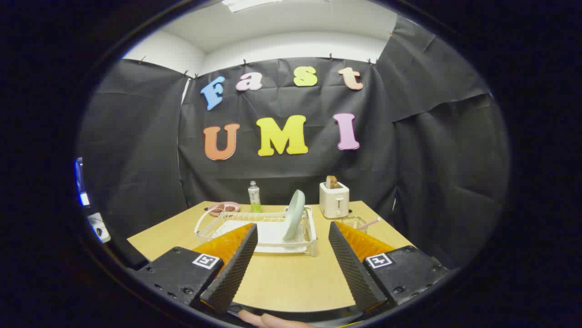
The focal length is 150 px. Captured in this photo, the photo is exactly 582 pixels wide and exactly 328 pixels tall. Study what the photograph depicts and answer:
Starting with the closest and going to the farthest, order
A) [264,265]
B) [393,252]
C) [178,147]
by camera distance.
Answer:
[393,252], [264,265], [178,147]

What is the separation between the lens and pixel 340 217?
2.150 feet

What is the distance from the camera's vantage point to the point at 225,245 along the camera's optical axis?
0.089 metres

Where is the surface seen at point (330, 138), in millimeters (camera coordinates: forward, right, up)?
(996, 250, 238)

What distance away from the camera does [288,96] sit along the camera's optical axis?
3.230ft

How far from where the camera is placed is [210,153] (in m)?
0.996

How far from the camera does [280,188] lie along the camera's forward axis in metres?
1.009

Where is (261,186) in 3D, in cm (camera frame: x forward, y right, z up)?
(100.8, -23.7, -15.2)

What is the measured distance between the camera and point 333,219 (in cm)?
65.0

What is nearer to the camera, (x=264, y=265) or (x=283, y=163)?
(x=264, y=265)

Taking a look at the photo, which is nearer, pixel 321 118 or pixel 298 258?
pixel 298 258

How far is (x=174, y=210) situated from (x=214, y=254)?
1.223 metres

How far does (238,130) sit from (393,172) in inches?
49.34

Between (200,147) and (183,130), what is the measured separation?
0.273 metres

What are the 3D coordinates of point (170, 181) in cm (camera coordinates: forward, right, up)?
(83.3, -99.3, -12.1)

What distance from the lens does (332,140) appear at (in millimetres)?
996

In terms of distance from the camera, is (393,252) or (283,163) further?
(283,163)

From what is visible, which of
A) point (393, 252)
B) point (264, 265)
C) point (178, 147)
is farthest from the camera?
point (178, 147)

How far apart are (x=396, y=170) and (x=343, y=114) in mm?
653

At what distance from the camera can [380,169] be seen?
0.976 metres

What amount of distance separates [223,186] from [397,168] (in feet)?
4.425

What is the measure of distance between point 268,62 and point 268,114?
2.061 ft

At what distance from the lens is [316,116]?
0.994m
